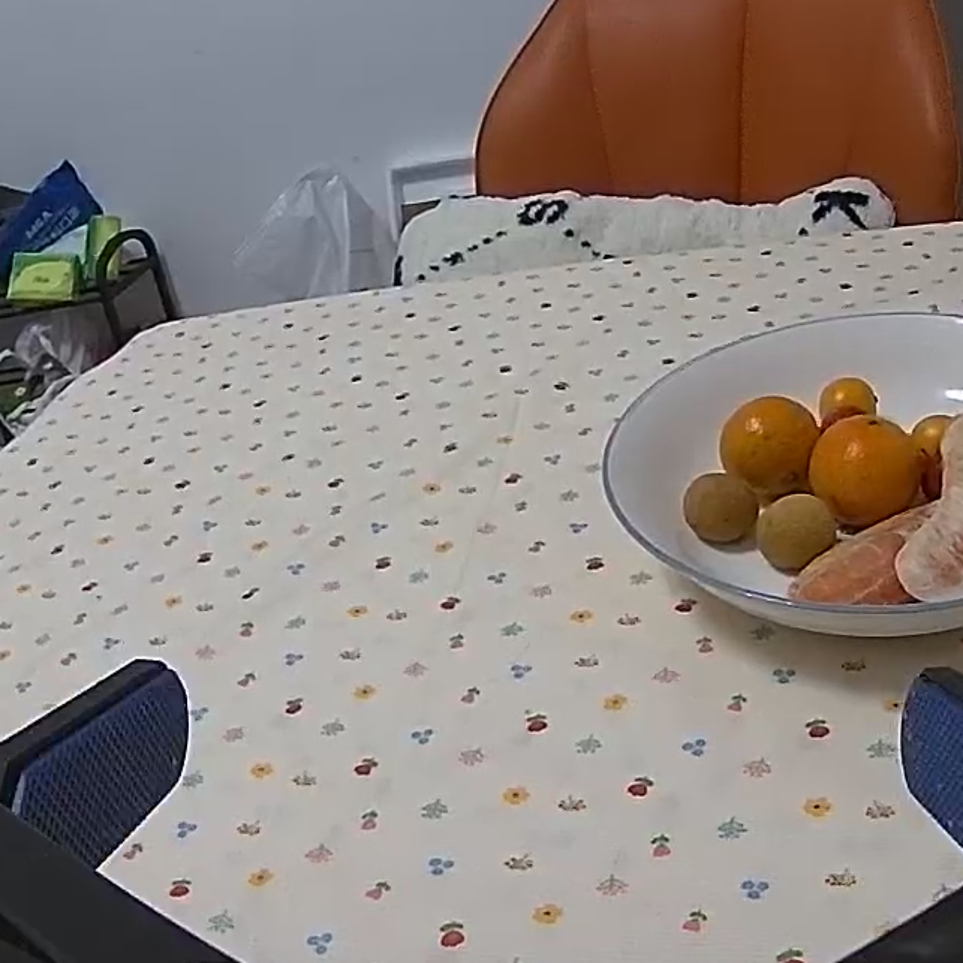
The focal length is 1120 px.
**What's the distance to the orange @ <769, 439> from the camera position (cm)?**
41.5 centimetres

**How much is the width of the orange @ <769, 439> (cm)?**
3.5 centimetres

